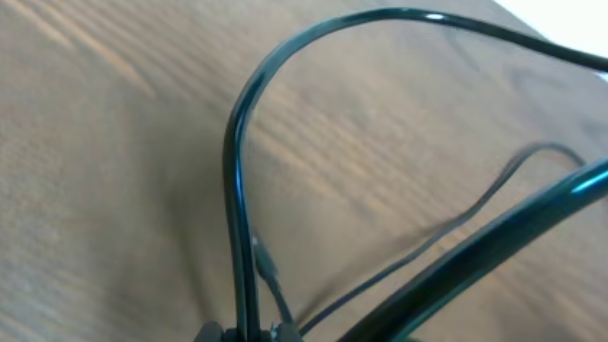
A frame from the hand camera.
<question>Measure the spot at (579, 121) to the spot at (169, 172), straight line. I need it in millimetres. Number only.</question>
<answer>460</answer>
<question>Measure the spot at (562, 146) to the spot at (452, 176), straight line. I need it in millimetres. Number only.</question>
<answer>169</answer>
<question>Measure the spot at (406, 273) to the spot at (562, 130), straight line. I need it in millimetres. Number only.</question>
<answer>284</answer>
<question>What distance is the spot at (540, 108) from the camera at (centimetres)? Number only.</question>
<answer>51.8</answer>
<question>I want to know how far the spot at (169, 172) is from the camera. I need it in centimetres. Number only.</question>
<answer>29.2</answer>
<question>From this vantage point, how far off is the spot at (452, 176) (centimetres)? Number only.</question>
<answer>41.3</answer>
